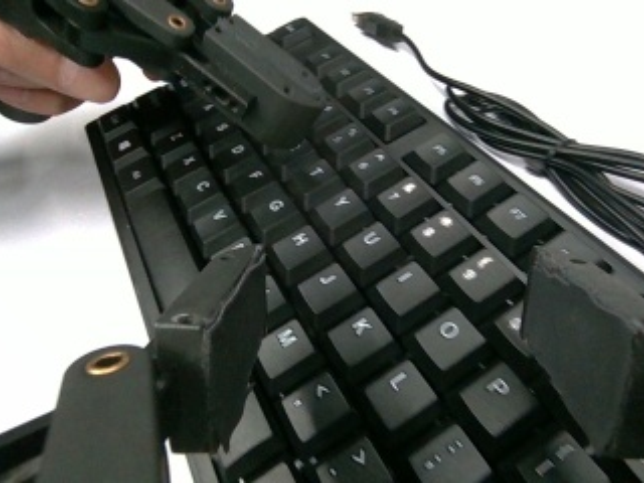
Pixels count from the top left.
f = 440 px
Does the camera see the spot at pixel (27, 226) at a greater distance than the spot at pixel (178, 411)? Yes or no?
yes
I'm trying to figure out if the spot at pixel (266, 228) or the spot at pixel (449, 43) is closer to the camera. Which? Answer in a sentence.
Between the spot at pixel (266, 228) and the spot at pixel (449, 43), the one that comes first in depth is the spot at pixel (266, 228).
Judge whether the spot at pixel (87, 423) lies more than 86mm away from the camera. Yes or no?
no
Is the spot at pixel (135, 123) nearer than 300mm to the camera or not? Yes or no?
yes
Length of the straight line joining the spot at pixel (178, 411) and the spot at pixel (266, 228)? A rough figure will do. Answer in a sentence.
The Euclidean distance from the spot at pixel (178, 411) to the spot at pixel (266, 228) measures 91mm.
